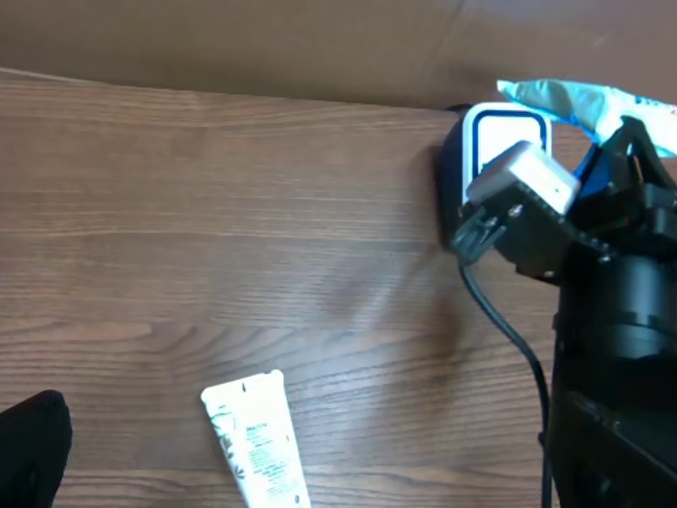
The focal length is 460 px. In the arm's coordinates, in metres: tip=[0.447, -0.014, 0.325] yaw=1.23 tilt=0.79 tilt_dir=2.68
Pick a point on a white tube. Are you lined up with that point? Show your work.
White tube: pixel (246, 402)
Where the gripper would land, going straight down: (255, 412)
Error right in the picture ≈ -0.008 m
Error up in the picture ≈ 0.008 m
Picture right, in the arm's axes = (cos(yaw), sin(yaw)) = (cos(1.23), sin(1.23)) = (0.334, 0.942)
Picture up, in the arm's axes = (-sin(yaw), cos(yaw)) = (-0.942, 0.334)
Move = error right · picture right + error up · picture up = -0.008 · (0.334, 0.942) + 0.008 · (-0.942, 0.334) = (-0.010, -0.005) m
Target = tip + move = (0.447, -0.014) + (-0.010, -0.005) = (0.437, -0.019) m
Distance to move = √((-0.010)² + (-0.005)²) = 0.011 m
Lined up (within 0.02 m)? 0.011 < 0.02, so yes
